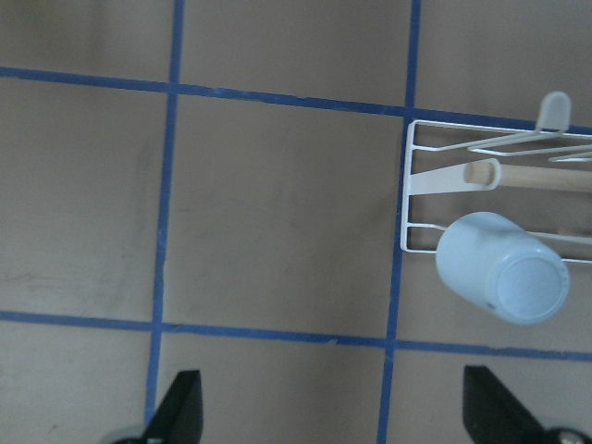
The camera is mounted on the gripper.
Input: How far away from the viewer does point (249, 72) sit? In cm, please. No need to be exact. Spell it out.
Output: Forty-three centimetres.
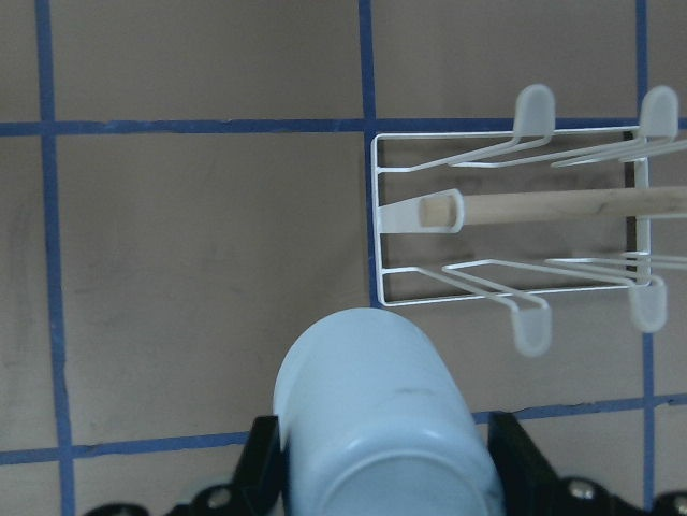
Input: How far away from the viewer does point (459, 330) sit? In cm, please. No need to be exact. Spell it out.
Output: Forty-one centimetres.
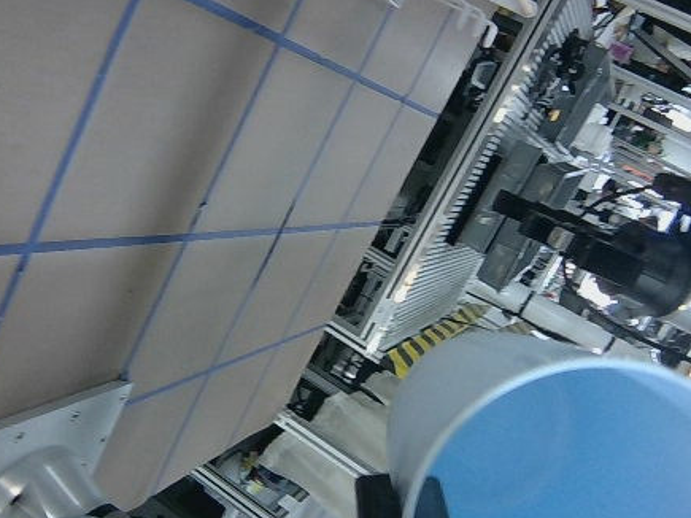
Input: How far away from the viewer does point (62, 164) sit? In cm, please. No need to be exact. Spell it out.
Output: Sixty-one centimetres.
